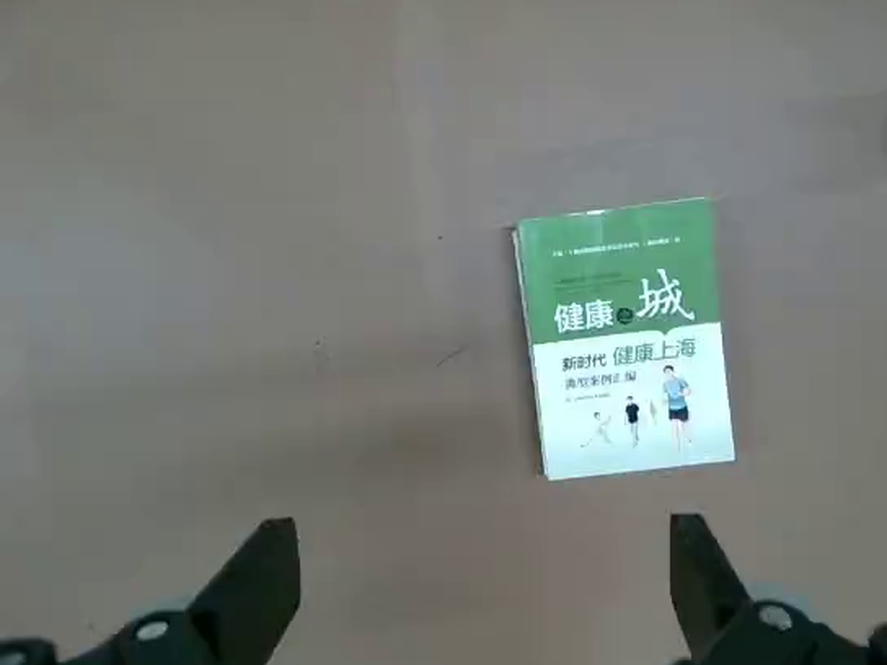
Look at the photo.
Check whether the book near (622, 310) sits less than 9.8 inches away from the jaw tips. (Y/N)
N
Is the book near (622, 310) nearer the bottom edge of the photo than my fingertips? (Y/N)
N
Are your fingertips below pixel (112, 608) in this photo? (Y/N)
N
